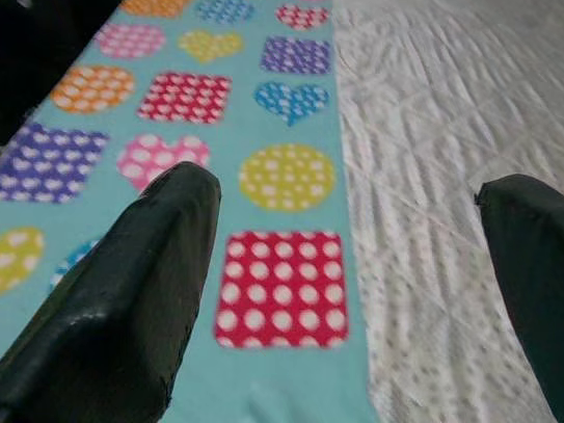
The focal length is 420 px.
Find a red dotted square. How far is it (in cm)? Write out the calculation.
Location: (282, 298)
Edge pixels: (221, 289), (345, 289)
Size in pixels = 345 − 221 = 124 px
Physical size ≈ 13.2 cm
Distance = focal length × physical size / size in pixels = 420 × 13.2 / 124 = 44.7 cm
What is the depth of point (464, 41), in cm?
94.9
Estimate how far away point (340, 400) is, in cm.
37.6
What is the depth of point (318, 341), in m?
0.41
